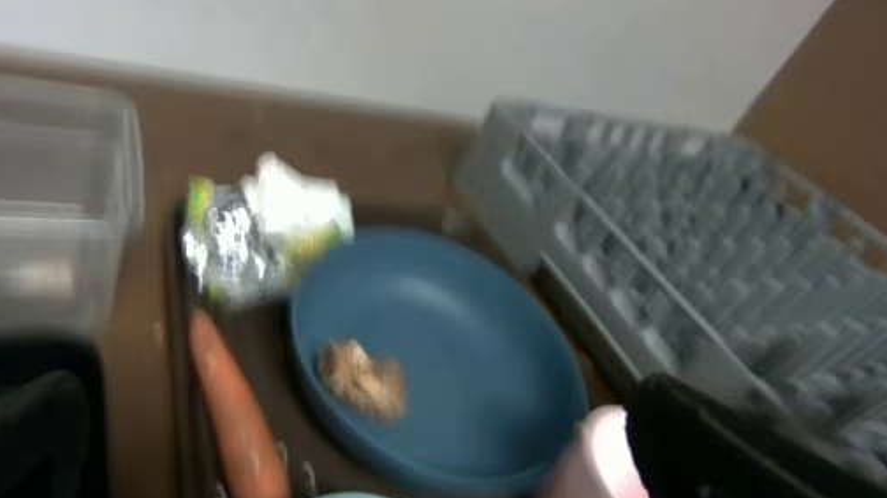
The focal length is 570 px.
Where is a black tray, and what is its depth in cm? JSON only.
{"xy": [324, 472], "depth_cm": 32.0}
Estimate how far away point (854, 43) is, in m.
0.84
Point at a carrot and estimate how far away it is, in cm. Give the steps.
Location: (254, 472)
Endpoints: (214, 420), (258, 406)
Span in pixels = √((258 − 214)² + (420 − 406)²) = 46 px
True span ≈ 2.4 cm
Depth = focal length × true span ÷ span in pixels = 570 × 2.4 ÷ 46 = 29.7 cm
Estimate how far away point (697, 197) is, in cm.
72.4
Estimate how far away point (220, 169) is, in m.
0.52
